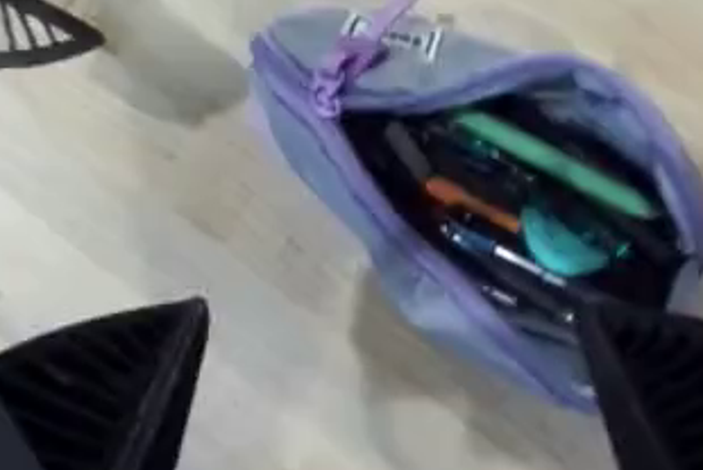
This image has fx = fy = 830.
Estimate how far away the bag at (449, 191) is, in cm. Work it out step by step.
Actual size ≈ 10.7 cm
Edge pixels: (382, 276), (561, 53)
Size in the image = sqrt((561 - 382)^2 + (276 - 53)^2) = 286 px
Distance = focal length * actual size / size in the image = 830 * 10.7 / 286 = 31.1 cm
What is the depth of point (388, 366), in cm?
40.1
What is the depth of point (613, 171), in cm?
34.5
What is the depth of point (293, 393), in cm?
41.1
